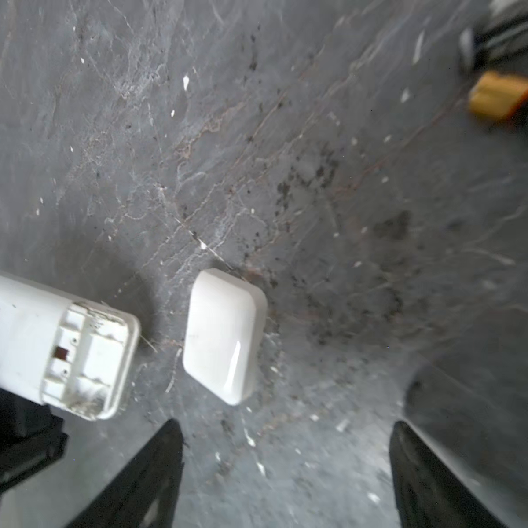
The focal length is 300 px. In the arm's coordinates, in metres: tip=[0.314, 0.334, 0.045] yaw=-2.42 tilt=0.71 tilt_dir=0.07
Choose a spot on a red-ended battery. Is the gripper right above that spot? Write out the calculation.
Red-ended battery: at (520, 24)
Going straight down, the gripper lands at: (327, 393)
Gap right in the image ≈ 0.058 m
Gap up in the image ≈ 0.111 m
Image right, in the arm's axes = (cos(yaw), sin(yaw)) = (cos(-2.42), sin(-2.42)) = (-0.751, -0.661)
Image up, in the arm's axes = (-sin(yaw), cos(yaw)) = (0.661, -0.751)
Move = gap right × image right + gap up × image up = 0.058 × (-0.751, -0.661) + 0.111 × (0.661, -0.751) = (0.030, -0.122) m
Target = tip + move = (0.314, 0.334) + (0.030, -0.122) = (0.344, 0.212) m
Length of the move = √(0.030² + (-0.122)²) = 0.126 m
Lined up (within 0.02 m)? 0.126 ≥ 0.02, so no
